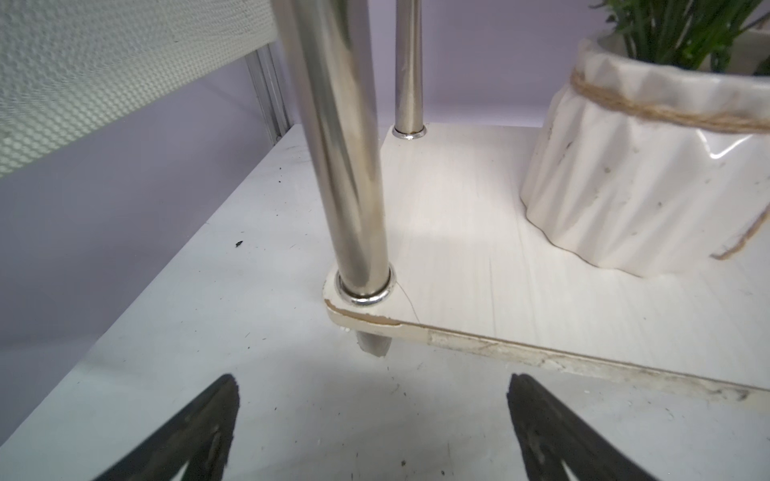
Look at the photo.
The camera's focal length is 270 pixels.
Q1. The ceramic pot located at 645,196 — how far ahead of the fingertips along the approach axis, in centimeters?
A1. 4.2cm or so.

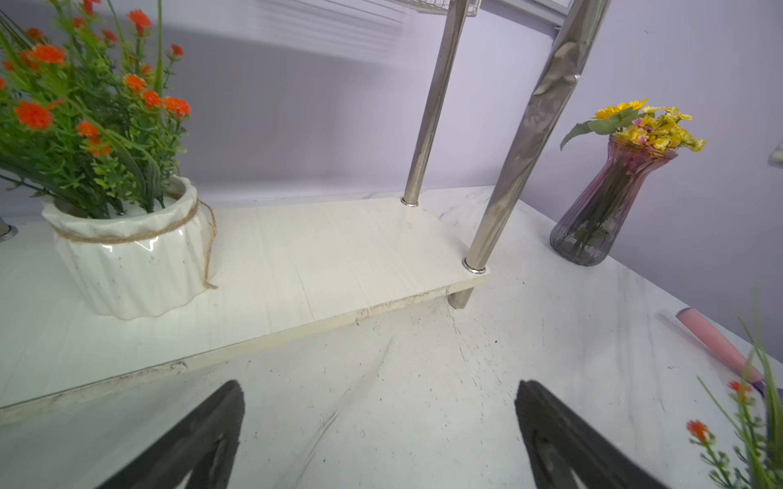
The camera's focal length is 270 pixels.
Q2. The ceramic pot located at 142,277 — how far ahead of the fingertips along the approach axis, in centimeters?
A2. 10.1cm or so.

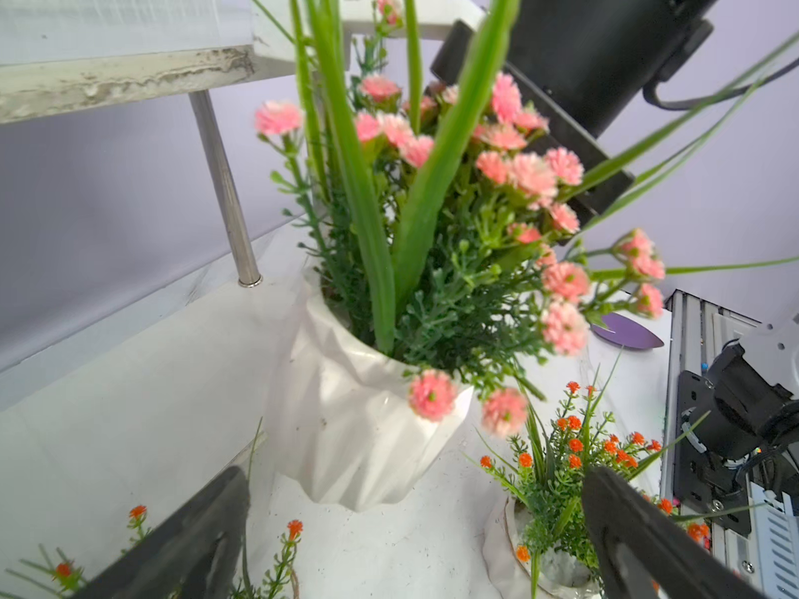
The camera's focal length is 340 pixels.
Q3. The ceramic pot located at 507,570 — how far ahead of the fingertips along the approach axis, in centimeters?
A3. 9.1cm or so.

